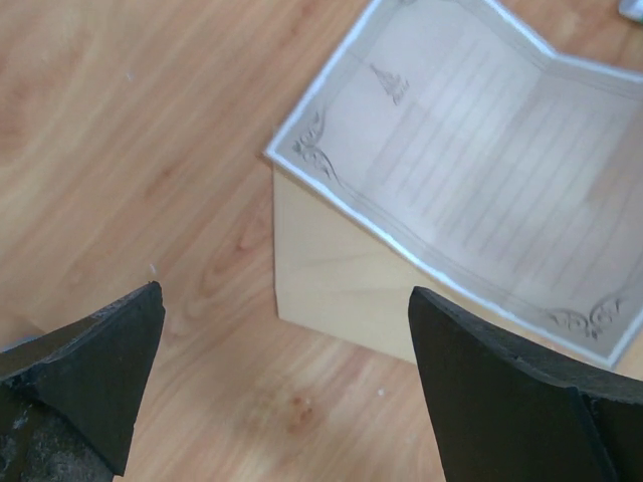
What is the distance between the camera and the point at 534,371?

8.3 cm

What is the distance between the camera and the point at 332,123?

29.6 cm

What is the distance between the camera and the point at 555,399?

7.2 cm

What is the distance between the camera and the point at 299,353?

29.2 cm

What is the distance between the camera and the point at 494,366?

9.1 cm

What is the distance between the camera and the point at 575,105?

33.1 cm

